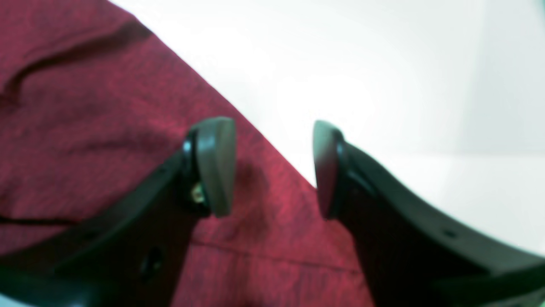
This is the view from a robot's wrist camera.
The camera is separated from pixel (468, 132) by 185 mm.
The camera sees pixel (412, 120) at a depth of 174 mm.
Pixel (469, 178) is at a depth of 181 mm.
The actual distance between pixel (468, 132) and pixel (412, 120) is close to 54 mm.
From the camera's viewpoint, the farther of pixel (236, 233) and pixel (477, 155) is pixel (477, 155).
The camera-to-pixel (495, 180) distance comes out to 187 mm.
